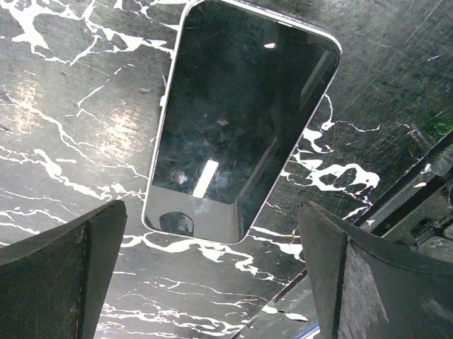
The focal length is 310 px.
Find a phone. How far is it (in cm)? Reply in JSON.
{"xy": [256, 59], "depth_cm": 13.8}
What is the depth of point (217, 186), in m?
0.189
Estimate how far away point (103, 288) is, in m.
0.125
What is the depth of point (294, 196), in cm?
19.8
